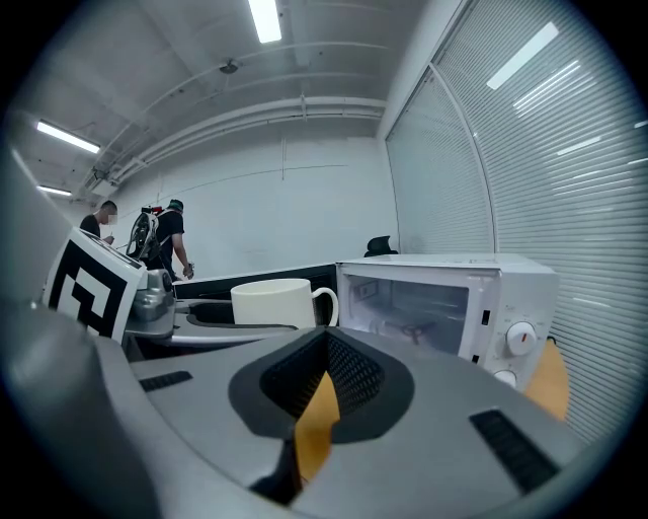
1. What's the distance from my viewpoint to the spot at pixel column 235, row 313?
12.8 centimetres from the camera.
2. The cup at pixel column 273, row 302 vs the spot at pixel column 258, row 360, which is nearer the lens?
The spot at pixel column 258, row 360 is closer to the camera.
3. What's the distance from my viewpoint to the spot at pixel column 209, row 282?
It's about 22.3 centimetres away.
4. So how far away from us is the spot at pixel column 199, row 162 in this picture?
Roughly 194.5 centimetres.
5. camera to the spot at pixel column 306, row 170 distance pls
The spot at pixel column 306, row 170 sits about 193.0 centimetres away.
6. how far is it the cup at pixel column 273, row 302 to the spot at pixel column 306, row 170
That's roughly 219.6 centimetres.
